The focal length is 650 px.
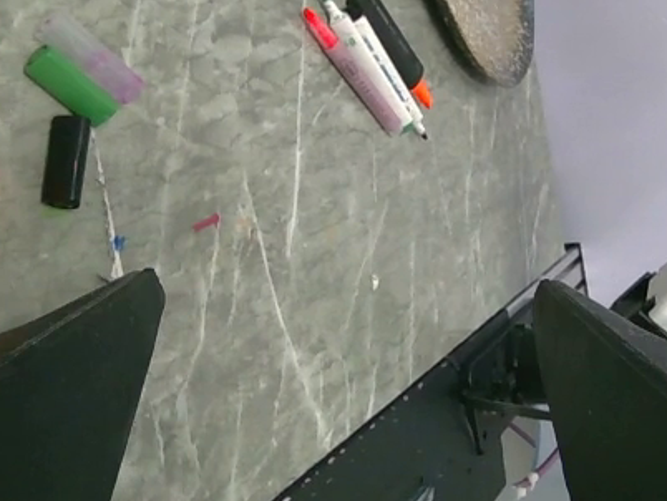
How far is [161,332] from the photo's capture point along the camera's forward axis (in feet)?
0.846

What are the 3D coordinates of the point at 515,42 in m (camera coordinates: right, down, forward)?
(0.176, -0.202, 0.611)

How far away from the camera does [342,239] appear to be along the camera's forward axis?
36.5 centimetres

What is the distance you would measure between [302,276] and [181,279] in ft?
0.261

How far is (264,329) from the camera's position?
0.306 meters

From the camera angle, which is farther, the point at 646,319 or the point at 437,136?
the point at 437,136

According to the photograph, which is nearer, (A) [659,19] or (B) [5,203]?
(B) [5,203]

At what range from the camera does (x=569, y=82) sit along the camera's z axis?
0.746 metres

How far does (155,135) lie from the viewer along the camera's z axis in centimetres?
26.1

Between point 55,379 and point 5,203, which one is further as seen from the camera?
point 5,203

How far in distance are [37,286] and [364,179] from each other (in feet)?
0.698

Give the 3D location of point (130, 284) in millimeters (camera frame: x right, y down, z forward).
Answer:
(-42, 7, 137)

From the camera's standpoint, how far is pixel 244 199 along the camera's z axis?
301mm

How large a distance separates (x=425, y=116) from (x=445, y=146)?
0.035 m

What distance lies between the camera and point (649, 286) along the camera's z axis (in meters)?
0.459

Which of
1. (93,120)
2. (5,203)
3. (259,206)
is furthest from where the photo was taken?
(259,206)

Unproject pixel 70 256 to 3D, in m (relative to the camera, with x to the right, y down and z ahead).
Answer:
(-0.090, 0.002, 0.228)

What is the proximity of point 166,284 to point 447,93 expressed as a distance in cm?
31.5

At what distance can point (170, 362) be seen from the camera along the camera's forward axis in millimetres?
260

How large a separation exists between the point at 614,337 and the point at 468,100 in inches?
18.04

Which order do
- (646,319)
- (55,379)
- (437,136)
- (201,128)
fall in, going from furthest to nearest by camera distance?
(437,136), (646,319), (201,128), (55,379)

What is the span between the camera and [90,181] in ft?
0.773

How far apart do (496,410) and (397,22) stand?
0.969 ft
